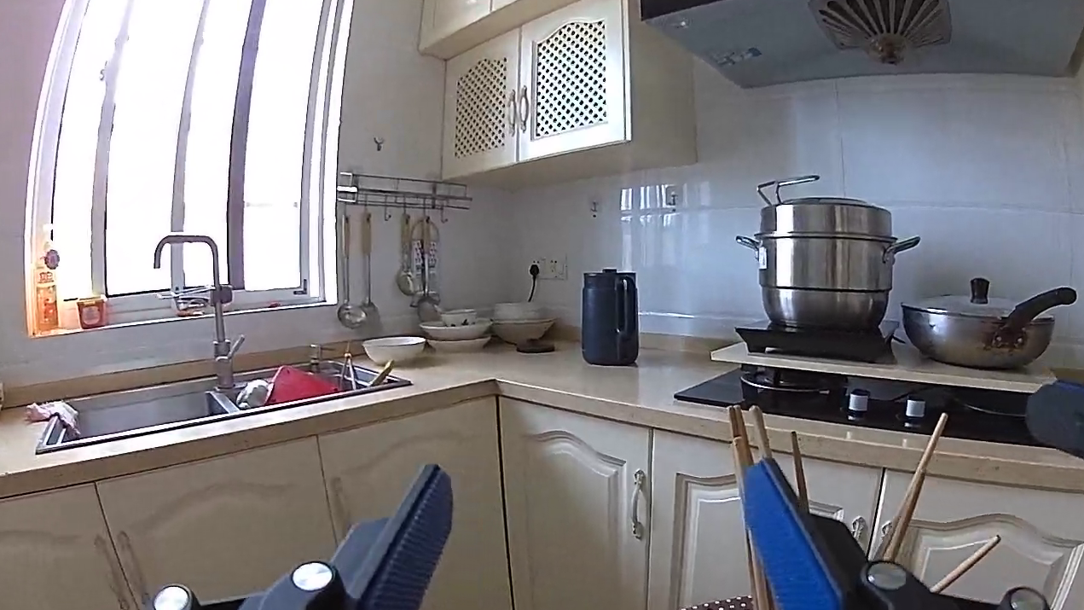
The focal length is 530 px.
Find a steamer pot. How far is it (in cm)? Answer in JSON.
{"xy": [827, 270], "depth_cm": 87.3}
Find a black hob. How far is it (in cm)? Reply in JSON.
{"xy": [849, 402], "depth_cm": 80.2}
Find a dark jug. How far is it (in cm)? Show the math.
Location: (610, 316)
Opposite edges: (581, 317), (639, 317)
Size in the image = 639 - 581 = 58 px
Actual size ~ 14.1 cm
Distance = focal length * actual size / size in the image = 530 * 14.1 / 58 = 128.8 cm
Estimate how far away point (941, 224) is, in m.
1.018
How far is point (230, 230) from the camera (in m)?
1.178
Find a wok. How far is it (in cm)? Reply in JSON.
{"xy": [976, 329], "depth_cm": 67.3}
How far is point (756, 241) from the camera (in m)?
0.982
